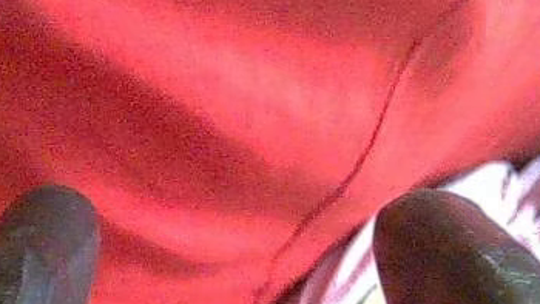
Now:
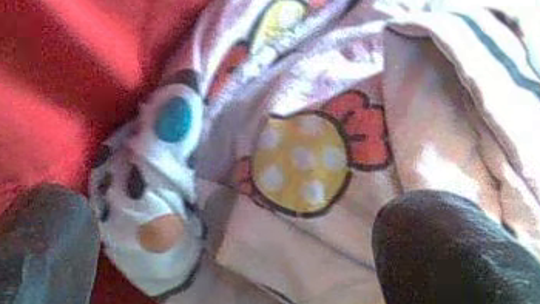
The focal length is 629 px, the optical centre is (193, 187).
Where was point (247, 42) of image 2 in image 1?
out of view
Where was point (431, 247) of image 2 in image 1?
on the gripper
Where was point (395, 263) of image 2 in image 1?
on the gripper
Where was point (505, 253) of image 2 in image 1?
on the gripper
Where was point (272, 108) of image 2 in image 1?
out of view
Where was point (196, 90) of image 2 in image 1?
out of view
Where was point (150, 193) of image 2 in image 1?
out of view
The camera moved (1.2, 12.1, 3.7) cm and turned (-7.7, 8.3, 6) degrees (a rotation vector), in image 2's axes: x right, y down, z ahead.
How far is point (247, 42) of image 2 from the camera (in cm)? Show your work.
Same point in image 1: out of view, so can't triangulate
Depth ≈ 40.8 cm
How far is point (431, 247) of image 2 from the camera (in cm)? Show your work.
Same point in image 1: it moves with the camera, so can't triangulate
Depth ≈ 8.7 cm
